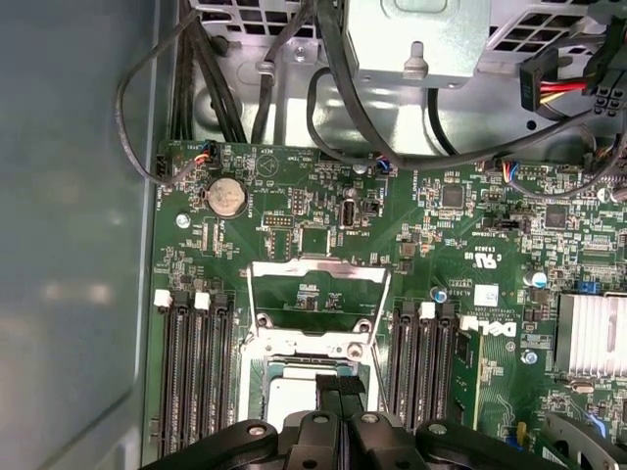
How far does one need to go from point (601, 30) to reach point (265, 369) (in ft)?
0.80

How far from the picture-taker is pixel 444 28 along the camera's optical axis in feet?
0.42

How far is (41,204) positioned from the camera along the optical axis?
0.13m

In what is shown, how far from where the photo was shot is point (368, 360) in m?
0.21

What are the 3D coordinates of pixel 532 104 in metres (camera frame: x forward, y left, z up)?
(0.179, -0.102, 0.064)

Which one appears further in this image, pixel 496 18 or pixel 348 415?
pixel 496 18

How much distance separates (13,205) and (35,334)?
0.04m

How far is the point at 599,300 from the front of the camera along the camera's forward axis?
0.20 metres

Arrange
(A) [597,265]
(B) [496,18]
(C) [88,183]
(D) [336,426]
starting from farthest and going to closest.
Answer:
(A) [597,265] > (B) [496,18] > (C) [88,183] > (D) [336,426]

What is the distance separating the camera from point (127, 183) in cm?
18.6

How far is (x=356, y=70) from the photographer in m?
0.13

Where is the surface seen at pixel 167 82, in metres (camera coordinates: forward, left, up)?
(0.218, 0.083, 0.089)

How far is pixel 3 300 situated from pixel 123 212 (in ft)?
0.25

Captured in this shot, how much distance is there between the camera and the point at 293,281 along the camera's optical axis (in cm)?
21.2

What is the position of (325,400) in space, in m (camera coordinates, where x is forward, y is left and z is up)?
(0.125, -0.004, -0.052)

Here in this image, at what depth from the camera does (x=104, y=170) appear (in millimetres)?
164

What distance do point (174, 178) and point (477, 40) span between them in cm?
14.8

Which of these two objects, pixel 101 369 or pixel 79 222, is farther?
pixel 101 369

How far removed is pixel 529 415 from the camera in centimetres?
21.3

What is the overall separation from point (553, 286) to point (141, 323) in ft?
0.74

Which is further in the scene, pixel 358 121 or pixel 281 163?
pixel 281 163

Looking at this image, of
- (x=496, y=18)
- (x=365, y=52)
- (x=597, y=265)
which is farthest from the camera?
(x=597, y=265)

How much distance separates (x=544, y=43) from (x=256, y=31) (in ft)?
0.51
